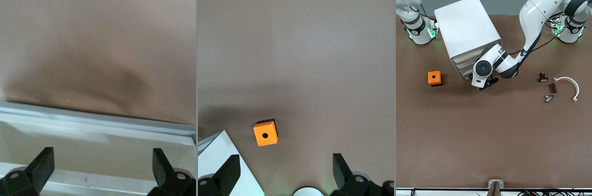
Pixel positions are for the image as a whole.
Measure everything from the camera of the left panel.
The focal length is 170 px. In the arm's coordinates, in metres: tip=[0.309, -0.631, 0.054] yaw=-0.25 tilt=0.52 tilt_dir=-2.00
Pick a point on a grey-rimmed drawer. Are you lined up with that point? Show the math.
Grey-rimmed drawer: pixel (104, 118)
Spot straight below the gripper: (109, 122)
Gap right in the image ≈ -0.007 m
Gap up in the image ≈ 0.001 m
Image right, in the arm's axes = (cos(yaw), sin(yaw)) = (cos(-0.25), sin(-0.25)) = (0.969, -0.247)
Image up, in the arm's axes = (-sin(yaw), cos(yaw)) = (0.247, 0.969)
Move = gap right * image right + gap up * image up = -0.007 * (0.969, -0.247) + 0.001 * (0.247, 0.969) = (-0.007, 0.003) m
New position = tip + move = (0.309, -0.631) + (-0.007, 0.003) = (0.302, -0.628) m
Distance to move = sqrt((-0.007)^2 + 0.003^2) = 0.008 m
Lined up (within 0.02 m)? 0.008 < 0.02, so yes
